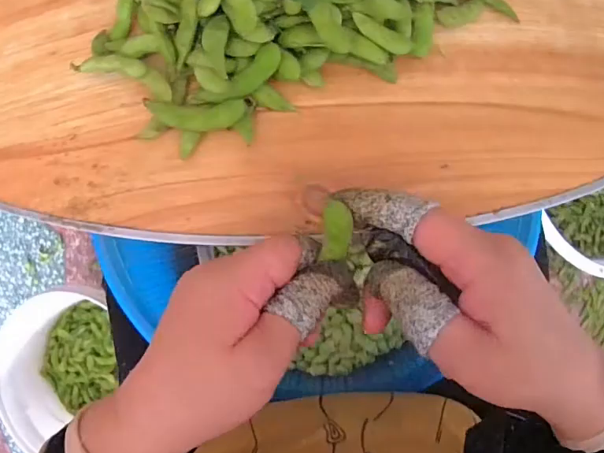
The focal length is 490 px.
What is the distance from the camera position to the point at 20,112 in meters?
0.286

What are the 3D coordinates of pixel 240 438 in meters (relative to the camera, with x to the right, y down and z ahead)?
(-0.044, 0.162, 0.345)

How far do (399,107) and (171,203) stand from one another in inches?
5.68

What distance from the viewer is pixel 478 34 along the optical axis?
0.277 metres

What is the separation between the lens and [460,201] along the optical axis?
10.50 inches

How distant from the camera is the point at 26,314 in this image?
2.301 feet

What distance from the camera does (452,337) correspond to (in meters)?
0.191

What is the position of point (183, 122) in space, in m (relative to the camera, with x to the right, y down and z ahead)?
(-0.065, -0.059, 0.263)

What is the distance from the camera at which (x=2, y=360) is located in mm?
665

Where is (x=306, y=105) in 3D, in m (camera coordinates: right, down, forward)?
(0.003, -0.070, 0.274)

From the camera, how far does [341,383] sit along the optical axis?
0.420 m

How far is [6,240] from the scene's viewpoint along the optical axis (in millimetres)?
1063

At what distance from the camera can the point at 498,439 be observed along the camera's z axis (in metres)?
0.236
